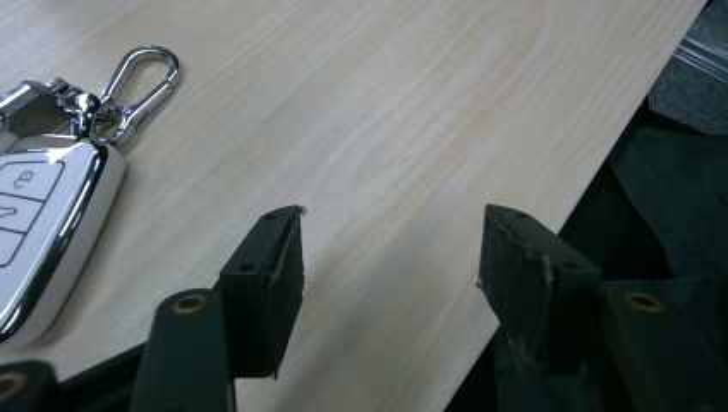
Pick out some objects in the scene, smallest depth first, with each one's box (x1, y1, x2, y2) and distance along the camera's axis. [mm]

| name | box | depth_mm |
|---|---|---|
| white car key fob | [0, 137, 125, 347] | 113 |
| silver carabiner keychain | [0, 46, 180, 347] | 115 |
| dark green fabric | [608, 125, 728, 278] | 247 |

